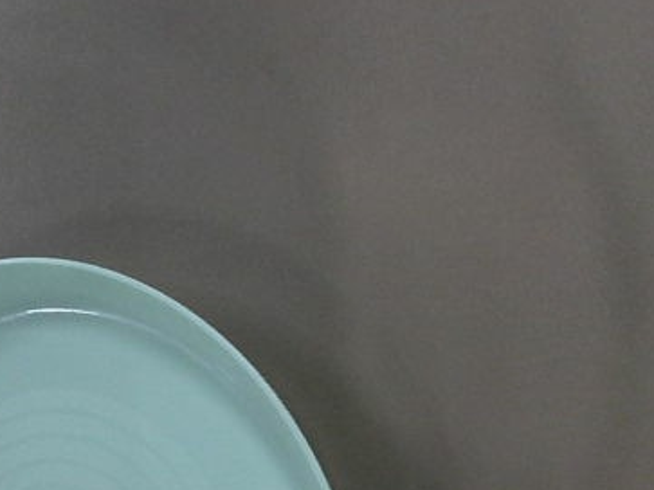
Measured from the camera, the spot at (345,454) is 0.207 m away.
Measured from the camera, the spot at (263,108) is 0.222 m away.
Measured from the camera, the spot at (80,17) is 0.242 m away.
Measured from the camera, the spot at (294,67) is 0.221 m away.
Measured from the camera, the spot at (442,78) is 0.209 m away.
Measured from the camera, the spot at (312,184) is 0.216 m away.
